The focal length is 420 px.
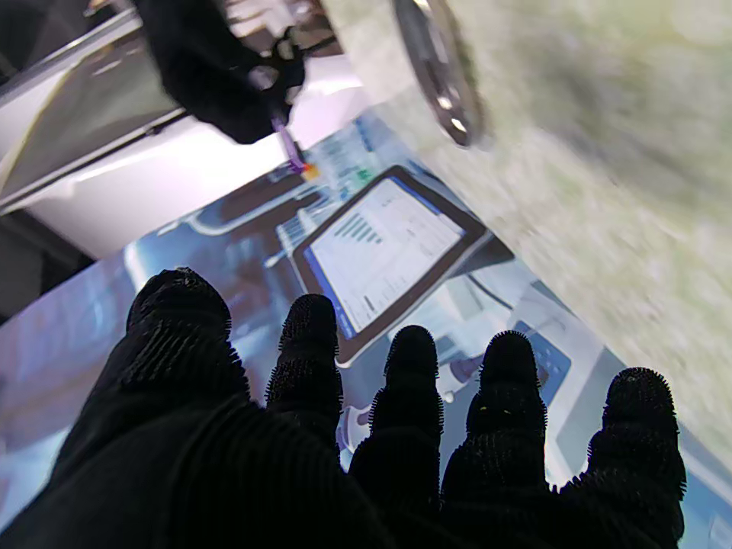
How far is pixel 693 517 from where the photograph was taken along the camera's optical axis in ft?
1.370

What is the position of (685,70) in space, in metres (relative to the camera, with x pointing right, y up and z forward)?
(0.161, 0.102, 0.199)

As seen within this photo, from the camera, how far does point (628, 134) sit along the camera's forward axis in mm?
262

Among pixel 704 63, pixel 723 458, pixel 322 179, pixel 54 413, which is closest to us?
pixel 704 63

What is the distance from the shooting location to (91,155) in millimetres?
1347

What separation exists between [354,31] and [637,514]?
0.849 metres

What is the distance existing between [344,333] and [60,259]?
339.2cm

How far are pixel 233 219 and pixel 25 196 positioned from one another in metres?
0.723

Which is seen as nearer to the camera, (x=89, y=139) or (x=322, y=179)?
(x=322, y=179)

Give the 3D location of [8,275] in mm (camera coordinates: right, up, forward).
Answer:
(-2306, -9, 2784)

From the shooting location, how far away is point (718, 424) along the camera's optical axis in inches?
14.24

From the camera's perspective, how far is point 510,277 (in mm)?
698

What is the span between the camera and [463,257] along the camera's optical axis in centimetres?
76.7

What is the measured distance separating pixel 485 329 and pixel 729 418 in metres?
0.337

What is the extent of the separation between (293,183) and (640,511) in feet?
3.694

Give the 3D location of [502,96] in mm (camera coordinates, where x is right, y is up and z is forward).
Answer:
(131, 169, 390)

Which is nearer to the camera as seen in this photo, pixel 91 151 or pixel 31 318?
pixel 31 318

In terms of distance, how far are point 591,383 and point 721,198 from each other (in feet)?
1.245

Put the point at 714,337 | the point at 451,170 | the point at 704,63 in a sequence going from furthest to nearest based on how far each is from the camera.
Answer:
the point at 451,170 > the point at 714,337 > the point at 704,63

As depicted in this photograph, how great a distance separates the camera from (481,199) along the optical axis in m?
0.636

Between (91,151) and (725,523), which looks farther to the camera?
(91,151)

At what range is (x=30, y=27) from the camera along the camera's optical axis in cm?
360.9

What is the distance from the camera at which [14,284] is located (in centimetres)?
278.4
